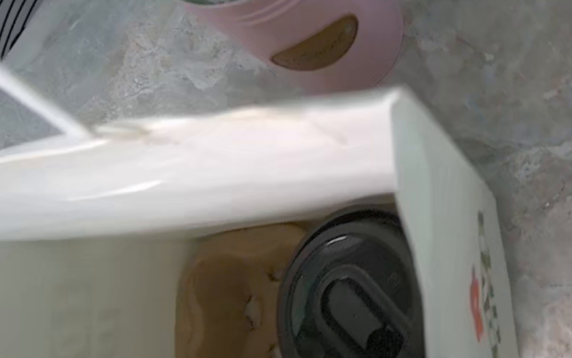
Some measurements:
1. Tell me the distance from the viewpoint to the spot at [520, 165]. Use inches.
12.6 inches, roughly.
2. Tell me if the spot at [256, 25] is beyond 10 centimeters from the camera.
yes
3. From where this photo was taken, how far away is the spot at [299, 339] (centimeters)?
It's about 22.9 centimeters away.
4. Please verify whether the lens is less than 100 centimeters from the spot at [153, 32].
yes
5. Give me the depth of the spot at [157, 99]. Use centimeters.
46.8 centimeters or so.
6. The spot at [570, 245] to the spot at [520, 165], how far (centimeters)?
Roughly 6.2 centimeters.
